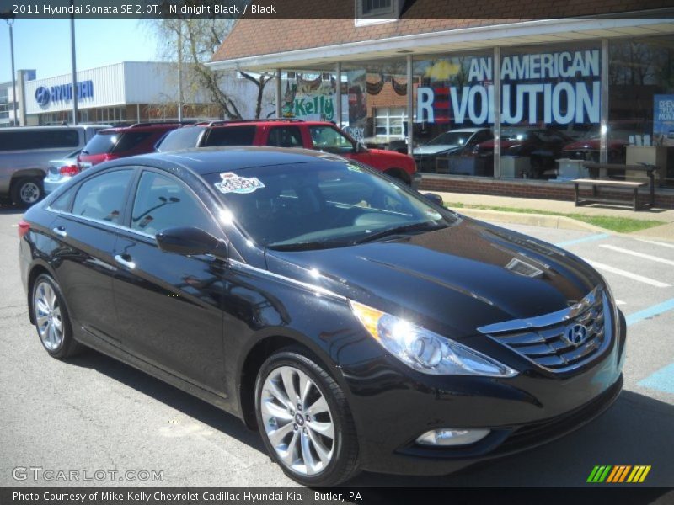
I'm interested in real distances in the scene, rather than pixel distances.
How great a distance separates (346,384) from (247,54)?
18795 mm

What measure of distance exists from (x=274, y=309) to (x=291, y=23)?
17.5 metres

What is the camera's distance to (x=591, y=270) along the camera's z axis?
4.54 metres

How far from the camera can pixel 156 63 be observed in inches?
1644

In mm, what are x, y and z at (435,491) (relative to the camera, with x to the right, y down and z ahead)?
(488, 1178, 3830)

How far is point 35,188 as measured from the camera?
18.8 m

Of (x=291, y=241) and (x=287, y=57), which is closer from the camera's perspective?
(x=291, y=241)

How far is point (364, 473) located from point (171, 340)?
141 cm

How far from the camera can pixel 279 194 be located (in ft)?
15.9

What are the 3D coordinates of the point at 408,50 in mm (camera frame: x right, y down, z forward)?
(1575, -4465, 17188)

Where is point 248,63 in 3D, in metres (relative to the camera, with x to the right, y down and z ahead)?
(-2.39, -5.12, 21.05)

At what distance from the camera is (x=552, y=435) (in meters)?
3.60

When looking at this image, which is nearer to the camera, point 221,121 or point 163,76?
point 221,121

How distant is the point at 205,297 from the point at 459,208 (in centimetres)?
1077

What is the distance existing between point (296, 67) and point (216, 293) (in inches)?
704

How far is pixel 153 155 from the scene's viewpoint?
5.37 metres

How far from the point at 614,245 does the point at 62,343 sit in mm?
7417

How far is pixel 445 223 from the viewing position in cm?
512

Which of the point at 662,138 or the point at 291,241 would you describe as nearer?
the point at 291,241

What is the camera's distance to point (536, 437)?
3555mm

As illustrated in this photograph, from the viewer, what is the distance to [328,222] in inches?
187

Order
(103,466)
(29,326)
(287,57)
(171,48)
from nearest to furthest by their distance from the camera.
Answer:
(103,466) → (29,326) → (287,57) → (171,48)

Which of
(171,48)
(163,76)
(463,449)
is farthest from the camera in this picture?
(163,76)
